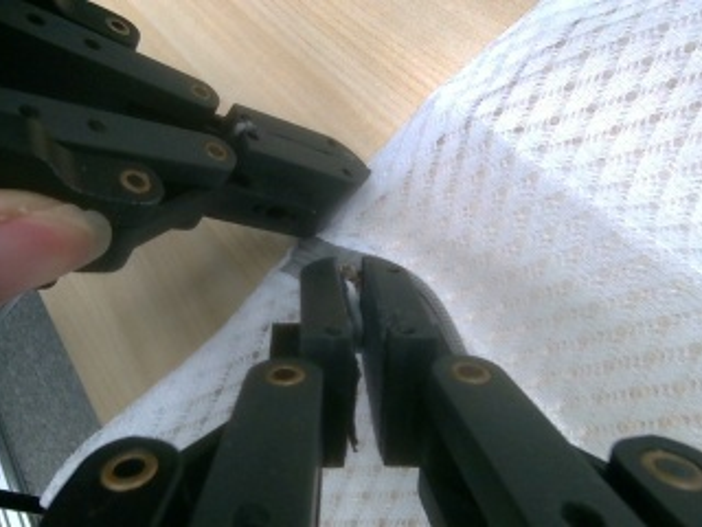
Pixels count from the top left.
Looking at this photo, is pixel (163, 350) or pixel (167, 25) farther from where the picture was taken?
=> Pixel (167, 25) is farther.
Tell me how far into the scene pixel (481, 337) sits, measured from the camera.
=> It's roughly 12.2 centimeters from the lens.
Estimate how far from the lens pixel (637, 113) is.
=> Around 11.9 centimeters.
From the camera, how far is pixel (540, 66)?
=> The depth is 12.7 centimeters.
